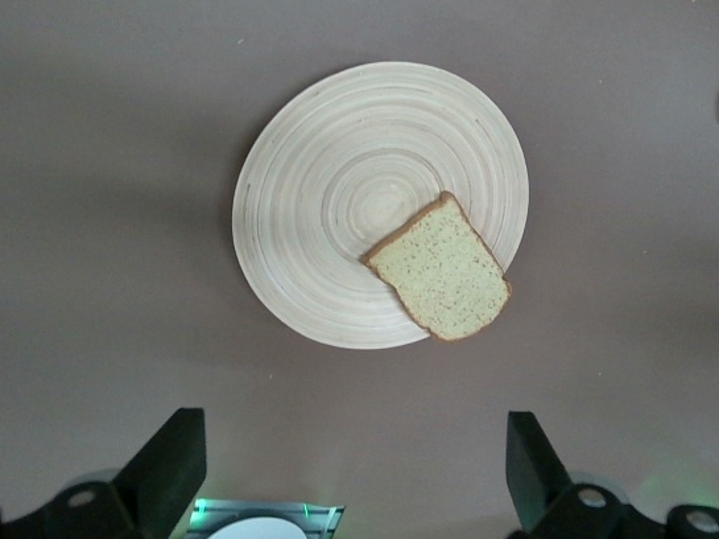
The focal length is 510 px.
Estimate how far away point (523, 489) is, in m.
0.13
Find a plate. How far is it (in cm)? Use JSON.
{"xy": [347, 182], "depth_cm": 51.4}
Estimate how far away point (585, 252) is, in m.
0.64
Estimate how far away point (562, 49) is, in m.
0.53
